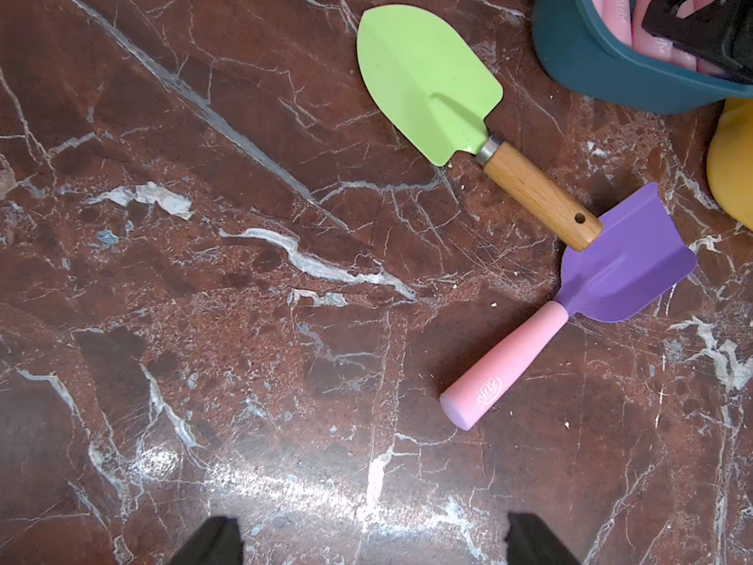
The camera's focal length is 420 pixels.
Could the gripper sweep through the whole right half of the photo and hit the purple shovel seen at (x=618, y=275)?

Yes

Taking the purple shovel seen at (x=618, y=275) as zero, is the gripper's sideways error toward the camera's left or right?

Left

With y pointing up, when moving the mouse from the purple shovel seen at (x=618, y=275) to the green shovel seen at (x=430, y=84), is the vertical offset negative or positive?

Positive

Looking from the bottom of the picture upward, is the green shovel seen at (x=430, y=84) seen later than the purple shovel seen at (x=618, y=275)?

Yes

